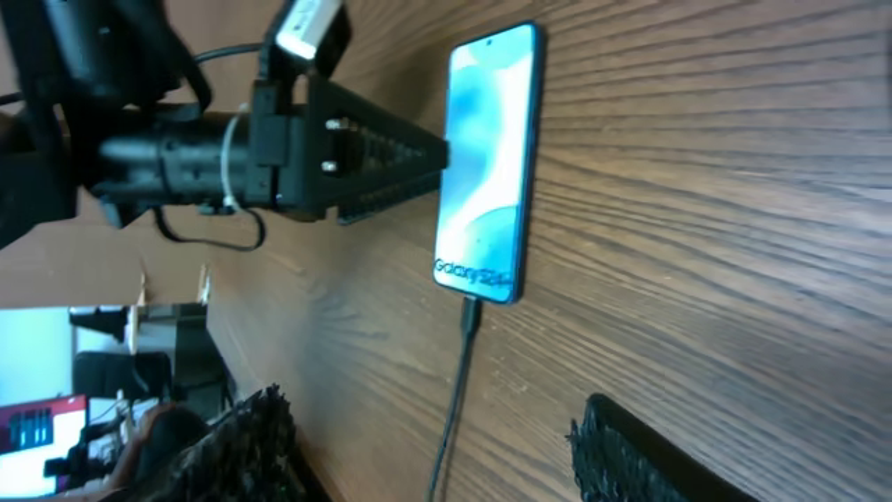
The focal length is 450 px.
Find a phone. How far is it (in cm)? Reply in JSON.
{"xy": [494, 62], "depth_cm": 26.6}
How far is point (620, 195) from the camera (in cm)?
21.3
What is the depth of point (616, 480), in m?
0.079
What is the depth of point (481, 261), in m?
0.273
